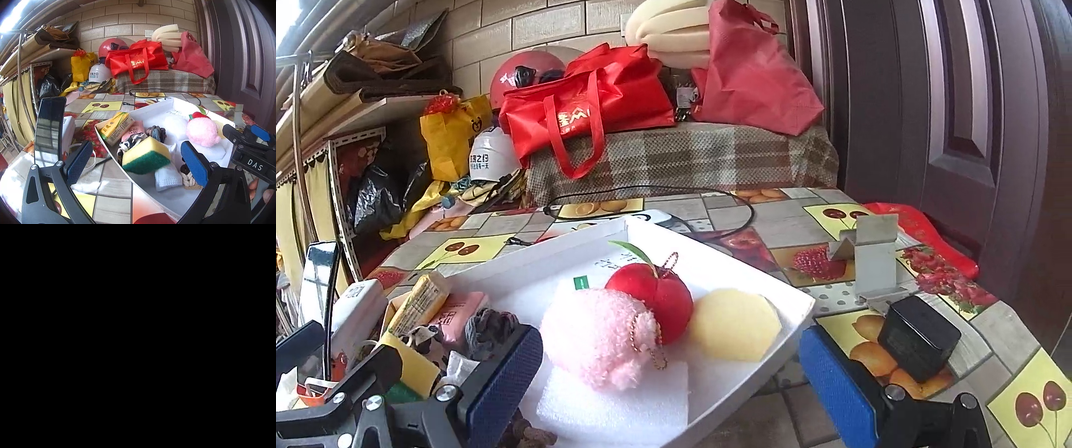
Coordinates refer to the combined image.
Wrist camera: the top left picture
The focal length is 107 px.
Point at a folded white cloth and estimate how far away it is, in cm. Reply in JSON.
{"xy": [167, 178], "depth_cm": 11.7}
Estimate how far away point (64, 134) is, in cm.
19.6
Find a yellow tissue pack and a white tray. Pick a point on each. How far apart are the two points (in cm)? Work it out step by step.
Yellow tissue pack: pixel (117, 127), depth ~ 19.9 cm
White tray: pixel (155, 107), depth ~ 32.5 cm
Difference across the image ~ 10.3 cm
Depth difference = 32.5 - 19.9 = 12.6 cm
Distance = sqrt(difference across the image**2 + depth difference**2) = sqrt(10.3**2 + 12.6**2) = 16.3 cm
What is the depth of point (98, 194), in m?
0.12
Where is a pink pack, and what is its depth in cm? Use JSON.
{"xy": [134, 130], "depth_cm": 22.1}
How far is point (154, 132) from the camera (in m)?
0.20
